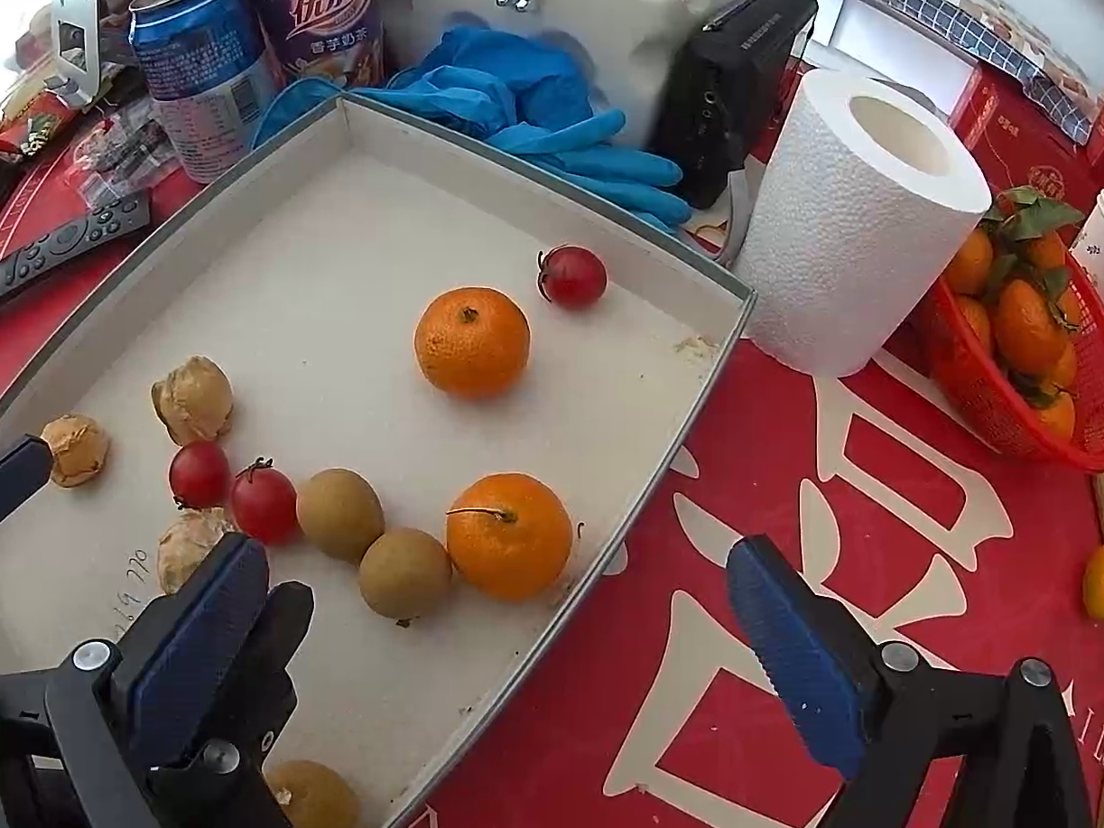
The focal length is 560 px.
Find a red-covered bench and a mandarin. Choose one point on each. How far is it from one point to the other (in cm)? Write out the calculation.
Red-covered bench: at (895, 572), depth: about 16.1 cm
Mandarin: at (509, 548), depth: about 14.0 cm
Gap in the image plane: about 15.0 cm
Depth gap = 16.1 - 14.0 = 2.1 cm
Straight-line distance = sqrt(gap in the image plane^2 + depth gap^2) = sqrt(15.0^2 + 2.1^2) = 15.1 cm
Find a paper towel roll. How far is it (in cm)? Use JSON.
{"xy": [851, 220], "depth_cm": 14.3}
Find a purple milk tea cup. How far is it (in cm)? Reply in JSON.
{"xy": [323, 3], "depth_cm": 21.2}
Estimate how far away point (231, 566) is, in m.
0.088
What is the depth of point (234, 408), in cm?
19.2
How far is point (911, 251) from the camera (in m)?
0.138
